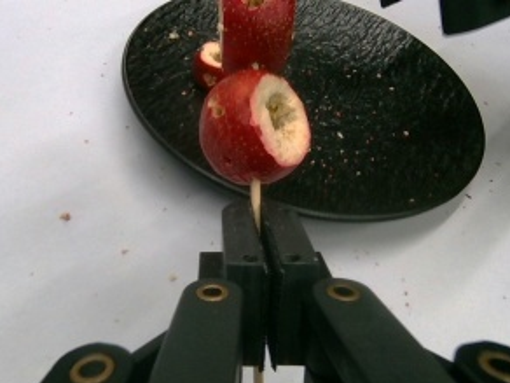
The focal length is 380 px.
Question: Hey, how wide's the red cored fruit at x=254, y=125?
[A] 1.0 in
[B] 0.5 in
Answer: A

Question: Need to know the nearer one: the red cored fruit at x=254, y=125 or the black plate.
[A] the red cored fruit
[B] the black plate
Answer: A

Question: what depth is the red hollowed fruit at x=206, y=60 at
[A] 5.7 in
[B] 16.3 in
[C] 11.5 in
[D] 8.1 in
Answer: D

